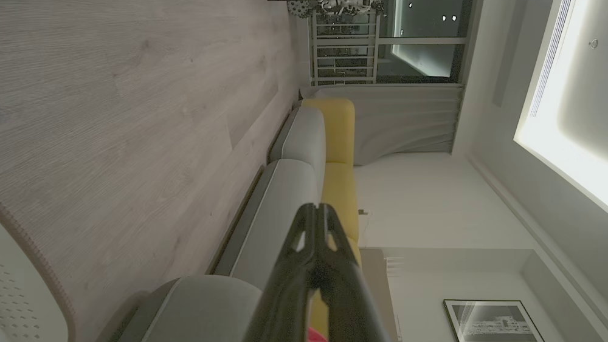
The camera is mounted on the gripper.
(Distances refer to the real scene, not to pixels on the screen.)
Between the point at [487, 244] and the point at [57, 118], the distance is 305 cm.
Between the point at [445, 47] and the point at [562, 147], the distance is 194 cm.
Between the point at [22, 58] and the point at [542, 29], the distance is 415 cm.
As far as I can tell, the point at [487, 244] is 260 cm from the camera.
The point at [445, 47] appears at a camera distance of 388 cm.
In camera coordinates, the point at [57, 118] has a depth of 55 cm.
